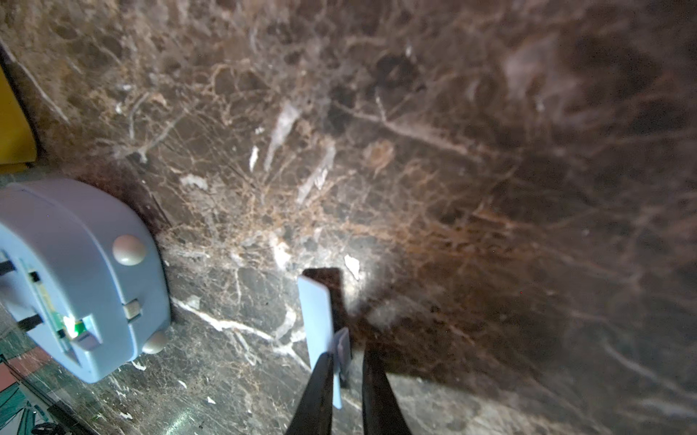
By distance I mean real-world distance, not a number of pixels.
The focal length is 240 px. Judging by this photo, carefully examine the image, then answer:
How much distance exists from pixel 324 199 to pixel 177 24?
0.239 feet

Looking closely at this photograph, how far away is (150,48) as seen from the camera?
0.290 ft

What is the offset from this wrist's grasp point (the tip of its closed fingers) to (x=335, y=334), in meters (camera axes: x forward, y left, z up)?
(0.000, 0.004, 0.010)

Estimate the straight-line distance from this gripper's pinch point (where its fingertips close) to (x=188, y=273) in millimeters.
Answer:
92

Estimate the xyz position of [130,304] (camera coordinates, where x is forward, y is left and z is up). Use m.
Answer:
(0.120, 0.106, -0.037)

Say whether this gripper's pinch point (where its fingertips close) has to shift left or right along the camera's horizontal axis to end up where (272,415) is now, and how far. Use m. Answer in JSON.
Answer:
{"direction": "left", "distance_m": 0.043}

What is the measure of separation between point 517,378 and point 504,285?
0.102ft

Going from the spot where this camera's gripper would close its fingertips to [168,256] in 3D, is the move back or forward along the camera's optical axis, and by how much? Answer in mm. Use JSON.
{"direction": "forward", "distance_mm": 35}

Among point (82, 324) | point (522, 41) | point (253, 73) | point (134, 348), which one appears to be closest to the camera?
point (522, 41)

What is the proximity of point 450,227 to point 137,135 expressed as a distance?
13.2cm

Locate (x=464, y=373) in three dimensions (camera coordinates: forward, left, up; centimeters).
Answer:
(8.3, -4.0, -4.8)

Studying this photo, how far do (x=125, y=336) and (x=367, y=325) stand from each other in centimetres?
12.5

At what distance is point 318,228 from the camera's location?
0.086m

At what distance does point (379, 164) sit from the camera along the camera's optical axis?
7.0cm

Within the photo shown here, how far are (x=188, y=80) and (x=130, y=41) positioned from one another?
29mm

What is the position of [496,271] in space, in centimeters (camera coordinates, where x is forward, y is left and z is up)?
(6.7, -4.2, -1.2)

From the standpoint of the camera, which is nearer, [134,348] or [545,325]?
[545,325]

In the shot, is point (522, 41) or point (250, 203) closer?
point (522, 41)

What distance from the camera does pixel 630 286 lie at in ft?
0.187

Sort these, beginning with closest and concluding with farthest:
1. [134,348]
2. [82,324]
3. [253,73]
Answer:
[253,73] < [82,324] < [134,348]

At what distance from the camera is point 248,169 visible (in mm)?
89

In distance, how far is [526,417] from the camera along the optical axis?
79 mm

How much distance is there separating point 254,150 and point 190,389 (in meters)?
0.184

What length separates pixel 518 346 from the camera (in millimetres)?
72

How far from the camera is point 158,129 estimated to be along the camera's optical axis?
0.331 feet

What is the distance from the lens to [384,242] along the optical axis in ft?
0.256

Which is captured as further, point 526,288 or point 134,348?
point 134,348
